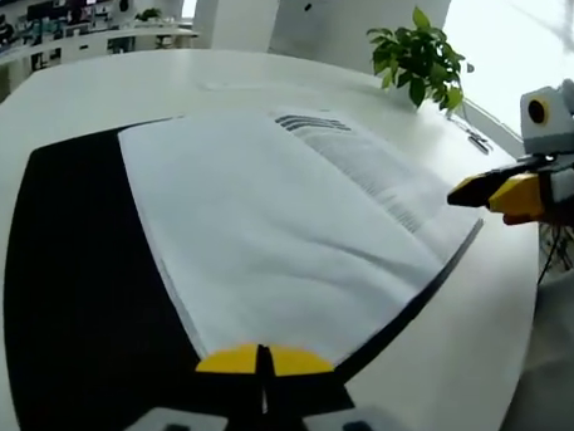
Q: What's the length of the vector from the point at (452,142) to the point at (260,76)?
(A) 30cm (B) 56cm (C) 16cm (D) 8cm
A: (B) 56cm
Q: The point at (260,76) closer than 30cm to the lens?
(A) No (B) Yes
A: (A) No
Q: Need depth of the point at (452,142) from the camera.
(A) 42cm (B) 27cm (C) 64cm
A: (C) 64cm
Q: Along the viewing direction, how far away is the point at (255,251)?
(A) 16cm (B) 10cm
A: (A) 16cm
